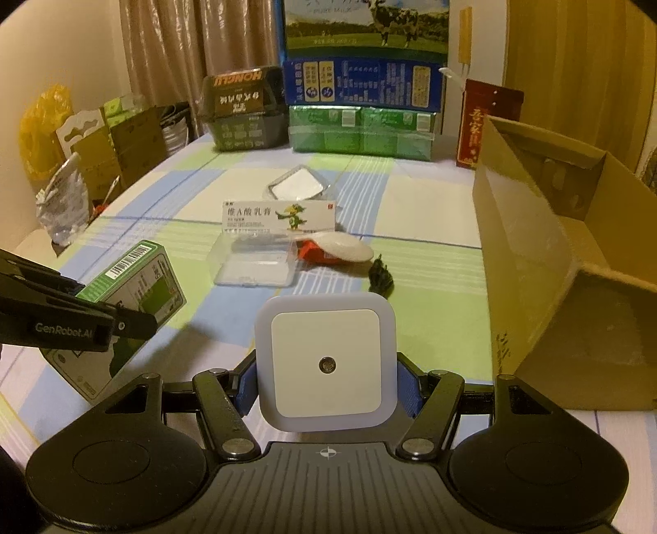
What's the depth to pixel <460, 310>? 0.259 m
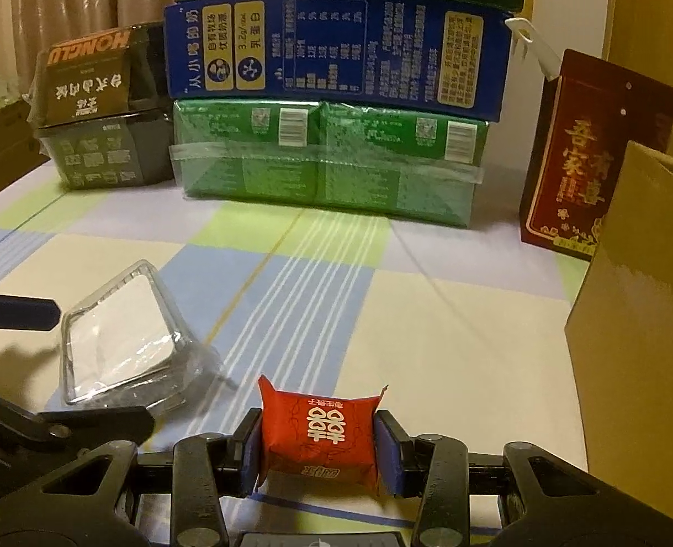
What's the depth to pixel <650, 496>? 0.096 m
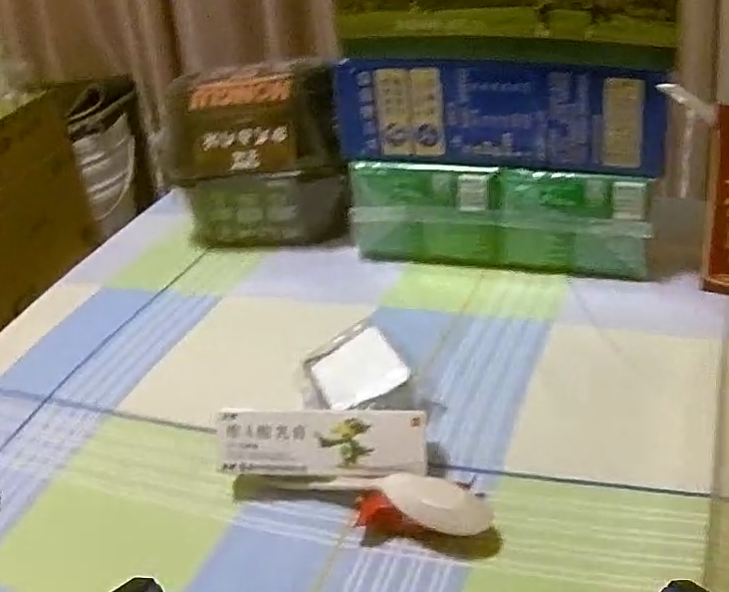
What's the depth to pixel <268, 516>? 0.423 m
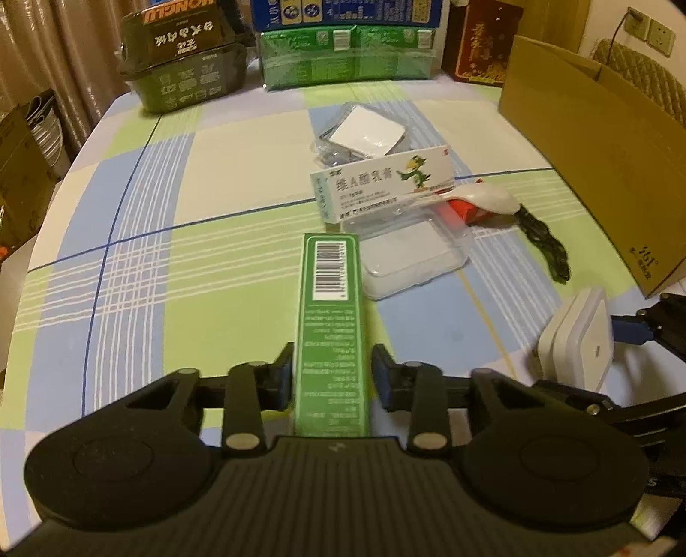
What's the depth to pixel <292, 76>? 0.392 m
